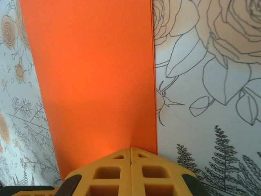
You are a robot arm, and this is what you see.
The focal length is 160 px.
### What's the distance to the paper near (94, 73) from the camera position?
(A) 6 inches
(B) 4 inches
(B)

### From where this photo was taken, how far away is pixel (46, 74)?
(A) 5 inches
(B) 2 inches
(A)

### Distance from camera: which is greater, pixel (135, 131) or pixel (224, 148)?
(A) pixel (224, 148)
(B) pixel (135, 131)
(B)

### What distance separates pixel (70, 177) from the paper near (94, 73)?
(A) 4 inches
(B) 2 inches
(B)

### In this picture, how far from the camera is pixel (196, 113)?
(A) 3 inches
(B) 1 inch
(A)

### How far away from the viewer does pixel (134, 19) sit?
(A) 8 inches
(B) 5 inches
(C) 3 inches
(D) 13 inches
(C)

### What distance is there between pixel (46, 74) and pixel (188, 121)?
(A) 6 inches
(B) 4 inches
(B)

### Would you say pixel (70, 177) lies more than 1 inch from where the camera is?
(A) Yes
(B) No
(A)

